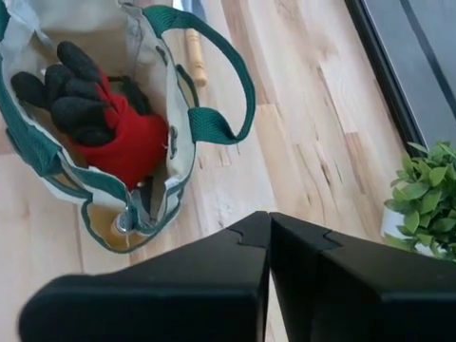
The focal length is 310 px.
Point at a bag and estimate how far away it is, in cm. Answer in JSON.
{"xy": [113, 28], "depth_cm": 27.8}
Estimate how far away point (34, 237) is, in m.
0.302
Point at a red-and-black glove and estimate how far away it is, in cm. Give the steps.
Location: (118, 137)
Edges: (50, 66), (156, 166)
Size in pixels = √((156 − 50)² + (166 − 66)²) = 146 px
Physical size ≈ 12.4 cm
Distance from the camera = focal length × physical size / size in pixels = 310 × 12.4 / 146 = 26.3 cm
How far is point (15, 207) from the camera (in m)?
0.307
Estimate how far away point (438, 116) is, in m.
1.796
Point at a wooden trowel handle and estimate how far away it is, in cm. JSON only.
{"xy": [194, 46], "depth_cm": 41.1}
